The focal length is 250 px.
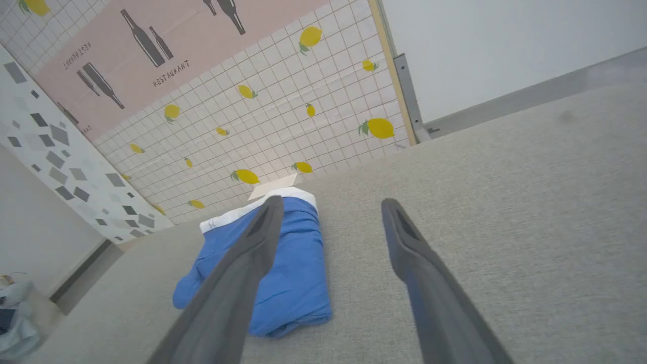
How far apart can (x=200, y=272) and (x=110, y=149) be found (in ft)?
3.760

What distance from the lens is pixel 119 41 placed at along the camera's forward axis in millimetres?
804

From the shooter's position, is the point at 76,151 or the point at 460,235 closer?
the point at 460,235

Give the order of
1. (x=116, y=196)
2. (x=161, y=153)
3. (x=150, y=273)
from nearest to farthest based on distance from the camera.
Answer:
1. (x=150, y=273)
2. (x=161, y=153)
3. (x=116, y=196)

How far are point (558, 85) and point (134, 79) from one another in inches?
59.79

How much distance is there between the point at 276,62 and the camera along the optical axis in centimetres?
79.6

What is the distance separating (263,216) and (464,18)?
0.996 metres

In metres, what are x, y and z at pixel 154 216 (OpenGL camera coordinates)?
(-0.886, -0.184, -1.294)

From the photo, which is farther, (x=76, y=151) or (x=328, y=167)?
(x=76, y=151)

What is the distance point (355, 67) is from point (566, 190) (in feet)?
2.224

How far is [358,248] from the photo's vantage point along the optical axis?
26.2 cm

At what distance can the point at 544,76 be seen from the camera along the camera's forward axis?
0.851 m

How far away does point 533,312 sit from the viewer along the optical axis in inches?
6.11

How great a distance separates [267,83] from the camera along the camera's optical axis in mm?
835

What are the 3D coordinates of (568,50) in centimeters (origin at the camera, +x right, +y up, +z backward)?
(82.4, 44.0, -79.6)

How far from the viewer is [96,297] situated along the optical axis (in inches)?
17.91

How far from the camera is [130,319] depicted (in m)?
0.339

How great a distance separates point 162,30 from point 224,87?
248mm

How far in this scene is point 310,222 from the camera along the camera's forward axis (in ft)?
0.915

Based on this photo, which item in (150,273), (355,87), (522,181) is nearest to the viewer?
(522,181)

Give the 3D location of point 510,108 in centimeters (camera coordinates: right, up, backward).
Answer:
(70.7, 27.5, -92.5)

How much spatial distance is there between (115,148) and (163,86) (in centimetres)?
42.7

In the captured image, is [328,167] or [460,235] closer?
[460,235]
